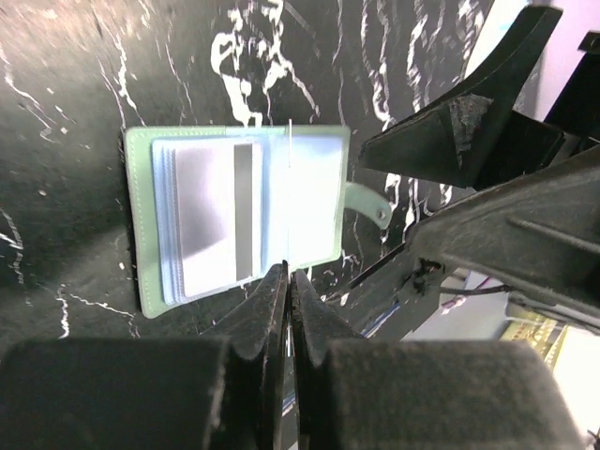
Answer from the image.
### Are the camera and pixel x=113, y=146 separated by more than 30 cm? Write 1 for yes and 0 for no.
0

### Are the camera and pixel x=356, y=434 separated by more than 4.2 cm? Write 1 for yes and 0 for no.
0

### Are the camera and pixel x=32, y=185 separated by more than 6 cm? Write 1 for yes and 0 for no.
1

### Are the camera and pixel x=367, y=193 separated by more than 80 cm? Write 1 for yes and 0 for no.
0

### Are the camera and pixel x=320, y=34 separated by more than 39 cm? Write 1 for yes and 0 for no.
0

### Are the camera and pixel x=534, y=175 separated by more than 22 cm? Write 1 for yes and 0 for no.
0

